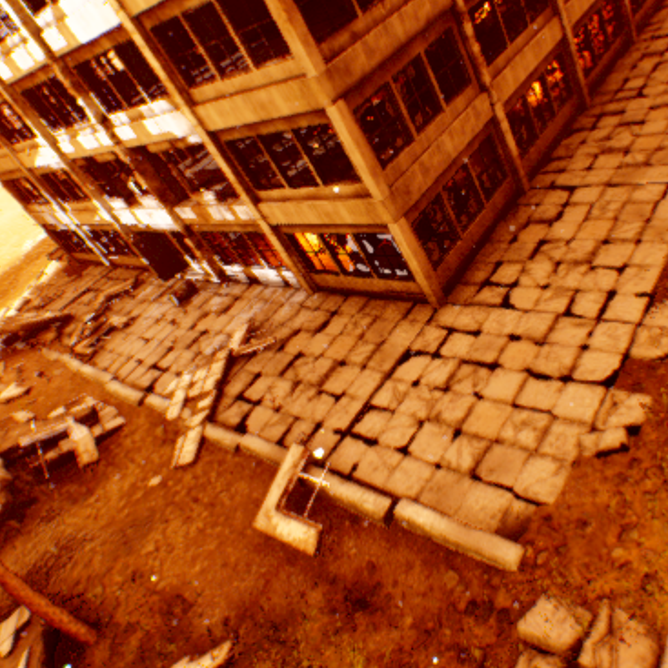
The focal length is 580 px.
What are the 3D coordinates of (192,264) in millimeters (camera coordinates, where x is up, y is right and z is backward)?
(2810, -5278, -23279)

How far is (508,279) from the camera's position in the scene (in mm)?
13948

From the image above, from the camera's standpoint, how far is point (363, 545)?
36.1 ft

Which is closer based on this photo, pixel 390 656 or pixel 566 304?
pixel 390 656

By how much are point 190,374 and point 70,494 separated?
161 inches

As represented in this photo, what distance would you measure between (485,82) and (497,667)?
12.9m

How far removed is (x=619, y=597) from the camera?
291 inches

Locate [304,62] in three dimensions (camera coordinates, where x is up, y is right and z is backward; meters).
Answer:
(5.35, -0.53, -11.09)

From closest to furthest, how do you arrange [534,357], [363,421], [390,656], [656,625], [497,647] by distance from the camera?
[656,625] < [497,647] < [390,656] < [534,357] < [363,421]

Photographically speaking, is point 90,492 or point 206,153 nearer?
point 90,492

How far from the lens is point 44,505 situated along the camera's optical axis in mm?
16503

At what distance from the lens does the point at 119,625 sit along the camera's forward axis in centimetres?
1215

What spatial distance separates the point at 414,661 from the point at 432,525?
205cm

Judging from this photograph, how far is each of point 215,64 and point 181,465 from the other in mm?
9504

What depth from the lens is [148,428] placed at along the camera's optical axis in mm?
17407

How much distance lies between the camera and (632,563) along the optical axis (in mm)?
7611

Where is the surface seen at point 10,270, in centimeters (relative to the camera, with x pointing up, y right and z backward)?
(444, -2038, -4062)

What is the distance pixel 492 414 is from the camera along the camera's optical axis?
11.2m

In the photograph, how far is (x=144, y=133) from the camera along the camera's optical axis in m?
17.4

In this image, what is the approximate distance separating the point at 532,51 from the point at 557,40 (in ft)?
5.56

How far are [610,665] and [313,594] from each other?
17.5ft

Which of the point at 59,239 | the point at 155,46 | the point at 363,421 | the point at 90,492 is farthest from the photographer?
the point at 59,239

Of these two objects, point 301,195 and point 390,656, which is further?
point 301,195
